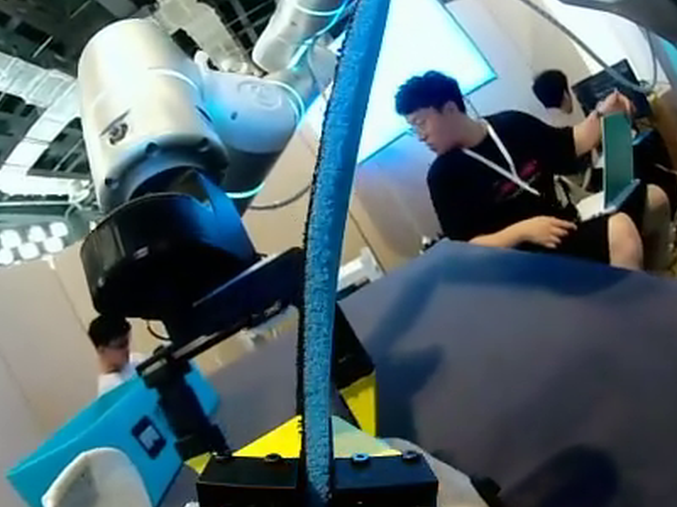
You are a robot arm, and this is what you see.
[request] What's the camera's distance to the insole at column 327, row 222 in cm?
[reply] Approximately 7.5 centimetres.
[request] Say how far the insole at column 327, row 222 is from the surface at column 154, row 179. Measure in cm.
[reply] It comes to 16.1 centimetres.
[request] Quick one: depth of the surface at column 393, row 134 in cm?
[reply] The surface at column 393, row 134 sits about 179.5 centimetres away.
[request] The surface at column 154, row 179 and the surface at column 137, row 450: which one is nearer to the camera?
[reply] The surface at column 154, row 179 is in front.
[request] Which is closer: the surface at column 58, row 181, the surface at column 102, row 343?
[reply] The surface at column 102, row 343 is nearer.
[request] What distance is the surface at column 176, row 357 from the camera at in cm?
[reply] Somewhere near 19.6 centimetres.
